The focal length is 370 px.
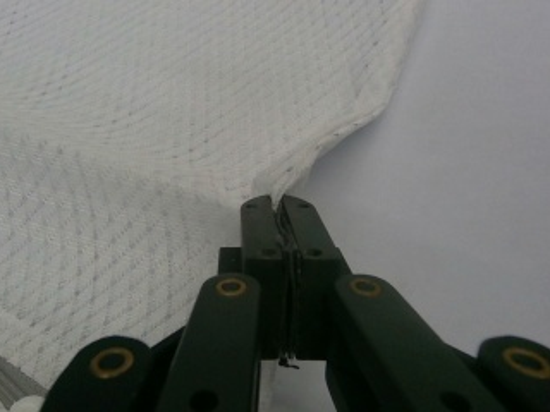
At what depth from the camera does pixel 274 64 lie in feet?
0.57

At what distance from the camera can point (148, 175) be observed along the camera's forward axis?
137 millimetres

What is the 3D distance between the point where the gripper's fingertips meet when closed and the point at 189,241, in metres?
0.03

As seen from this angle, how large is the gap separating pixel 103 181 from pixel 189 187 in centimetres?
3.6

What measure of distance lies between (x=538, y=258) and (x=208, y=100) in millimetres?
147

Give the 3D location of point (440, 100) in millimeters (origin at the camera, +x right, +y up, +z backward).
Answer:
(74, 47, -173)

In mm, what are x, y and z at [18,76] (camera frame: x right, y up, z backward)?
(-129, 65, -175)

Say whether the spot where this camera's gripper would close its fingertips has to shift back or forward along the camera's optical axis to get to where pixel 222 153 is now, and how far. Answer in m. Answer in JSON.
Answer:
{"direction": "forward", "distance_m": 0.039}

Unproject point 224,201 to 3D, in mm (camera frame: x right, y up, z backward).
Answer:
(-18, 1, -129)

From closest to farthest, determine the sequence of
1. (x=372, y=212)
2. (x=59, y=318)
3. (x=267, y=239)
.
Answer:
(x=267, y=239), (x=59, y=318), (x=372, y=212)

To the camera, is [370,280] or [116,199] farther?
[116,199]

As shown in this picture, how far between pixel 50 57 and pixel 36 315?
0.441 feet

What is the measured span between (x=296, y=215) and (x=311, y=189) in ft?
0.18

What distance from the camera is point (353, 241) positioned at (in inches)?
5.72

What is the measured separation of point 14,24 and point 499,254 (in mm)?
253

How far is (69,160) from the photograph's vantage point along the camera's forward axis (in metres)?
0.14

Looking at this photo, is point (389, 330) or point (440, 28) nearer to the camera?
point (389, 330)

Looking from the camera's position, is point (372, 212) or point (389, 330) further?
point (372, 212)

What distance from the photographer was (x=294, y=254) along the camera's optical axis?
0.275ft

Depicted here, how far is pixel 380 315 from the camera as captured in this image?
2.58 inches

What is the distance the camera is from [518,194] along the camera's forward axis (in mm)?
158

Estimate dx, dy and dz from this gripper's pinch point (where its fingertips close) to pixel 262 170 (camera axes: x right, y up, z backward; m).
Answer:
(-0.004, 0.022, -0.030)

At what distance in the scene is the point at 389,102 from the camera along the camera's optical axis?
17.1cm

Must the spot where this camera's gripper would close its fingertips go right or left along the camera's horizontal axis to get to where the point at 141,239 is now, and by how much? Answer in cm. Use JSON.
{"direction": "left", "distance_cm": 4.6}

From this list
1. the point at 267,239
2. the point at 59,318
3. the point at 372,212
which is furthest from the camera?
the point at 372,212

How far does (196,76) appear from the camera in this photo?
0.573 feet

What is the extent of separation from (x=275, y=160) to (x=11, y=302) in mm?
107
